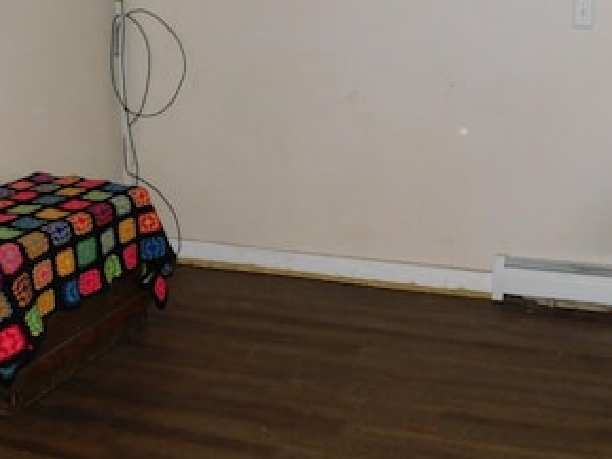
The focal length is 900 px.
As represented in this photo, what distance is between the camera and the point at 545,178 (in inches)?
138

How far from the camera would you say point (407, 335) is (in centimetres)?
337

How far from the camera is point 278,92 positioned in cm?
381

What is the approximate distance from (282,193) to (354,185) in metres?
0.33

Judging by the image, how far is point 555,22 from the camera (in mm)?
3312

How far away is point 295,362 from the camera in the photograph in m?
3.17

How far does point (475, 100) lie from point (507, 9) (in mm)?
381

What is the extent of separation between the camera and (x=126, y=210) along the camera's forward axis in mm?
3243

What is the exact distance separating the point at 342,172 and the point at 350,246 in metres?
0.32

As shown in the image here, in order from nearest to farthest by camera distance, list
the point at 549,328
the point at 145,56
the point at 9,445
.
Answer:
the point at 9,445, the point at 549,328, the point at 145,56

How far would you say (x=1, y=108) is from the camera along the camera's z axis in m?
3.40

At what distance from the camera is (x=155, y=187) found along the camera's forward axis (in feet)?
13.7

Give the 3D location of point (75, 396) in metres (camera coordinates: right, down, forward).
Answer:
(-0.71, 0.52, 3.00)

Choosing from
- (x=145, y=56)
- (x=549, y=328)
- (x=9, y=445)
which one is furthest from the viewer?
(x=145, y=56)

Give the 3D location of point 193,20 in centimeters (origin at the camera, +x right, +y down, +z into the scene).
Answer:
(-48, -90, 387)

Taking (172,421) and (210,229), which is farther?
(210,229)

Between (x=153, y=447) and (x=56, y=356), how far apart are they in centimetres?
51

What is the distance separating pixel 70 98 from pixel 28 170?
379mm

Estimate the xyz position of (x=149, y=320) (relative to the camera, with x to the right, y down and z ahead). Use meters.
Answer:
(-0.58, 0.33, 3.53)

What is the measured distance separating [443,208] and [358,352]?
776mm

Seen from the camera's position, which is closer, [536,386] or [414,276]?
[536,386]

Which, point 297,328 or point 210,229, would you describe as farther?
point 210,229

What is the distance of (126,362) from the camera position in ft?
10.5
